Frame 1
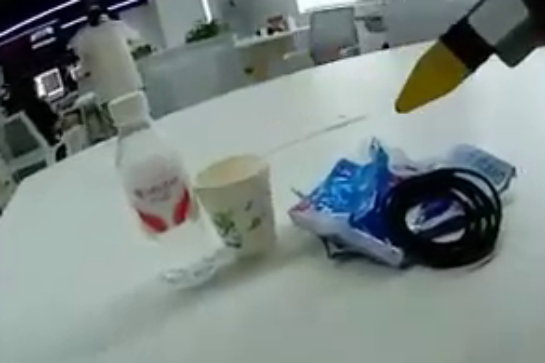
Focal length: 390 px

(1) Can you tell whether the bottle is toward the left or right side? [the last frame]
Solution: left
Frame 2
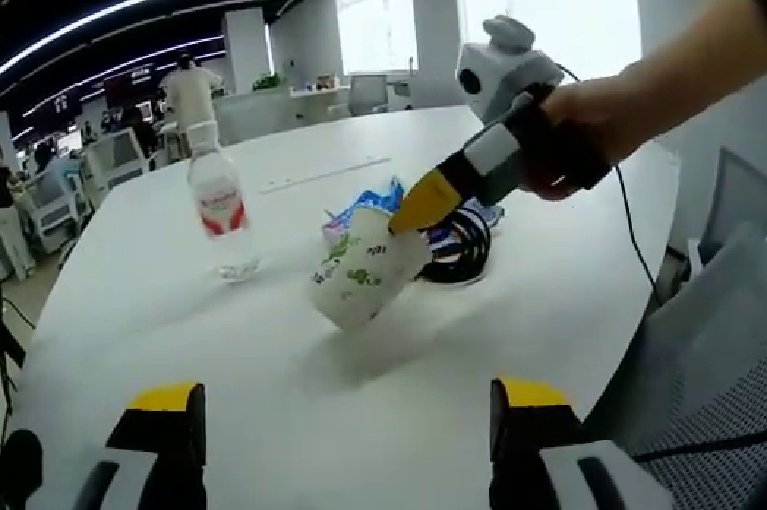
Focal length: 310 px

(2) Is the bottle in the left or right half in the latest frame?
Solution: left
